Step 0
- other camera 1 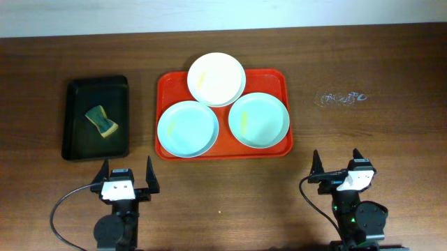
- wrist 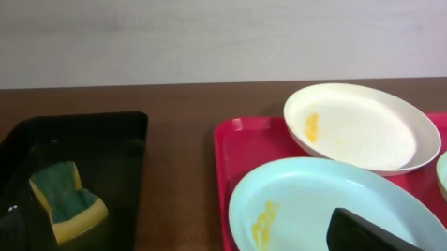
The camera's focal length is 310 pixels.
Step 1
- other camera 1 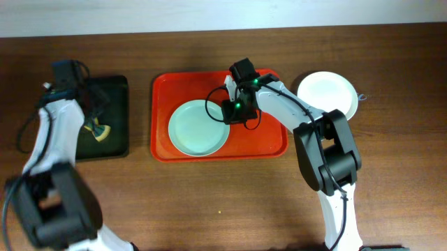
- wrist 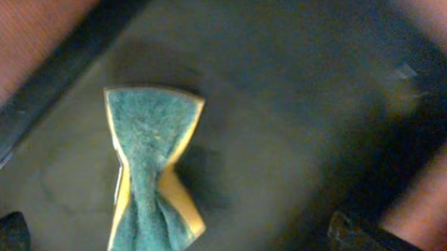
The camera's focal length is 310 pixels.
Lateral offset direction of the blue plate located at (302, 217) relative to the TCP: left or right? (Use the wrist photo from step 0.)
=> right
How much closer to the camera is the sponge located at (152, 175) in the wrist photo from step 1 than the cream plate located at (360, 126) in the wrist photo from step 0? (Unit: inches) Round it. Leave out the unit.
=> 11
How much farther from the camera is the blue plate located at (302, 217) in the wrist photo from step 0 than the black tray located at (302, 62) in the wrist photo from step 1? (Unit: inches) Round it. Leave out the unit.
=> 4
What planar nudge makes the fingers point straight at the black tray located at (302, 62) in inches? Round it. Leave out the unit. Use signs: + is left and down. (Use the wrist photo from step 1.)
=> [-3, -1]
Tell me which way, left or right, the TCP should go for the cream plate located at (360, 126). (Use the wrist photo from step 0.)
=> right
